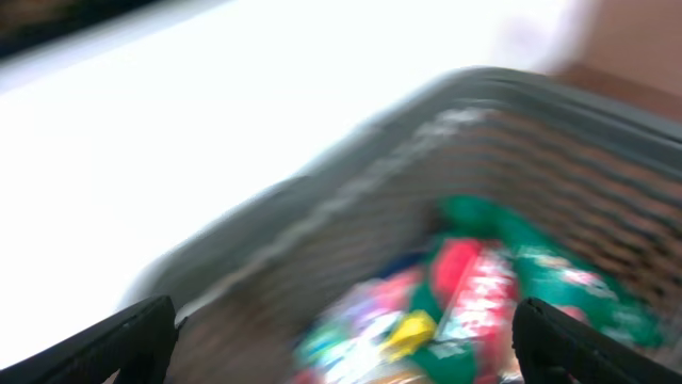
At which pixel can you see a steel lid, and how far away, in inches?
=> Can't see any steel lid.
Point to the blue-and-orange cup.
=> Not visible.
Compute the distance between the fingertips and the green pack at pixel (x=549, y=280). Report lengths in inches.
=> Around 11.1 in.
